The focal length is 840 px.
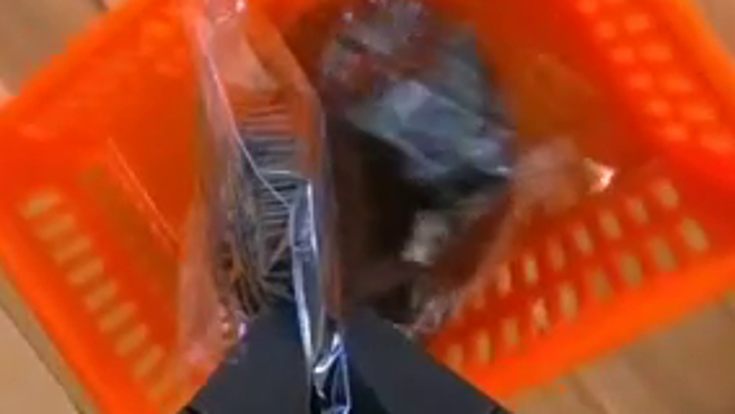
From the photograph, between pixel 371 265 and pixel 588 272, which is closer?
pixel 371 265

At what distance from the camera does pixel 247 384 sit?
0.257ft

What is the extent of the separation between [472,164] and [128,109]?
8.7cm

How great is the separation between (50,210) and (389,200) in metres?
0.082

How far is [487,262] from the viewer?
17.9cm

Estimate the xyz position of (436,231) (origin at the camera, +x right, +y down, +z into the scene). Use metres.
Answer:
(0.013, 0.005, 0.169)

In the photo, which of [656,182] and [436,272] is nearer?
[436,272]

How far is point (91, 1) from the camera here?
0.225 meters

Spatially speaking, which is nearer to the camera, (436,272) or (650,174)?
(436,272)

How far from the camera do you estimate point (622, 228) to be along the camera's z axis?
0.633 feet

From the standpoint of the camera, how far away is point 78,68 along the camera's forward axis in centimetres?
16.7

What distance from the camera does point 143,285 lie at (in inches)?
8.09

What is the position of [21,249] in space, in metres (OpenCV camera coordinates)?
(-0.079, 0.010, 0.184)

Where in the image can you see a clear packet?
(267,226)

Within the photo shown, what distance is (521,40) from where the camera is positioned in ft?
0.652

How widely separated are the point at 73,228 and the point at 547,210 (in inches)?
4.41

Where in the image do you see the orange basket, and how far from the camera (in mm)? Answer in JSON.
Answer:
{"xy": [648, 130], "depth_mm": 192}

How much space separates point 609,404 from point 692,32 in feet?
0.369

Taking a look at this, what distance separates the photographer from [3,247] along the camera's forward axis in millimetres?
181
